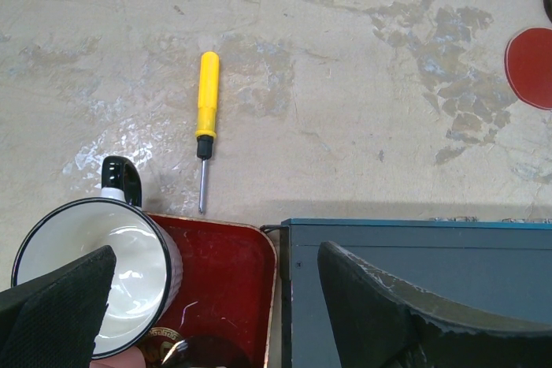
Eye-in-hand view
which direction does the red tray at pixel (220, 307) need to be dragged to reach the red coaster at pixel (536, 49), right or left?
Answer: right
Which way does the red coaster at pixel (536, 49) have to go in the picture to reach the red tray at pixel (220, 307)? Up or down?
Answer: down
Will the fingertips go beyond the red tray at pixel (220, 307) if the gripper is pushed forward 8 cm? Answer yes or no.
Answer: yes
Would advancing the gripper 51 cm along its pointing direction carry the fingertips beyond the point level with the red coaster at pixel (536, 49)? Answer yes or no.
Answer: yes
